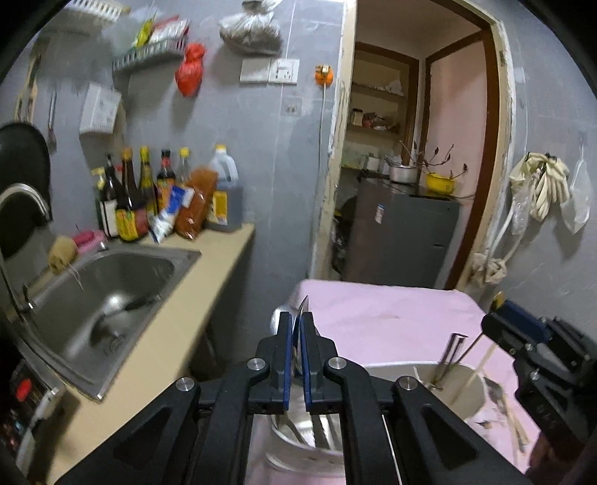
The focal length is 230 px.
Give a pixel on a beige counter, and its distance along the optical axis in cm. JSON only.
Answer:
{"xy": [157, 358], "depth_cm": 25.5}

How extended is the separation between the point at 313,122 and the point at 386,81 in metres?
1.659

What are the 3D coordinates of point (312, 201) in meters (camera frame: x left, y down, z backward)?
(-0.054, -0.184, -0.703)

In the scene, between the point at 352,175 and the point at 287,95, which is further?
the point at 352,175

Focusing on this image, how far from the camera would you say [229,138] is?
1.998ft

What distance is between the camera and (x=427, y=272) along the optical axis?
1.248m

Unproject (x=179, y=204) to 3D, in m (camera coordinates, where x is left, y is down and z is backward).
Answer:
(0.325, -0.157, -0.577)

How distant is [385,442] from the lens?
42mm

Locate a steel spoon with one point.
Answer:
(304,304)

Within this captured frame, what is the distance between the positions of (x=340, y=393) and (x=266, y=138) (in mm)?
686

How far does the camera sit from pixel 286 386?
71 millimetres

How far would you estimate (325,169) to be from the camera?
0.659m

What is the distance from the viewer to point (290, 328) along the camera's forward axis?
109mm

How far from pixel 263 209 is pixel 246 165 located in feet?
0.498

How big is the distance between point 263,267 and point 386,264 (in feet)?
2.452

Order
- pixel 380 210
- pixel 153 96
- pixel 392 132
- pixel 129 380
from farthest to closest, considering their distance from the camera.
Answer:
pixel 392 132, pixel 380 210, pixel 153 96, pixel 129 380

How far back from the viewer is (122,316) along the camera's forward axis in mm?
366

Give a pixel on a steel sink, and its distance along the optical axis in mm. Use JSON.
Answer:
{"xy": [112, 291], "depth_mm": 498}

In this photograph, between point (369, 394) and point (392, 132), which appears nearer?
point (369, 394)

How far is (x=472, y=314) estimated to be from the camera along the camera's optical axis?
418 mm
